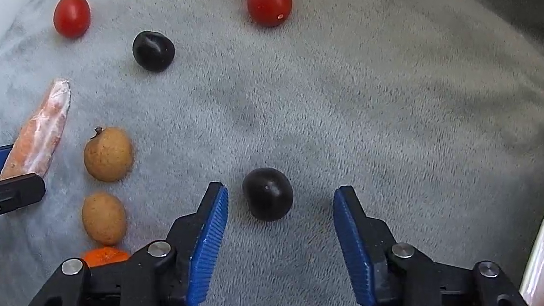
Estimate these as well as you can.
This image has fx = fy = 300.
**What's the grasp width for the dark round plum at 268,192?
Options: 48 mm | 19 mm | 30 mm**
19 mm

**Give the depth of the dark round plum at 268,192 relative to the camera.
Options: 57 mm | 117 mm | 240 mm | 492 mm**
117 mm

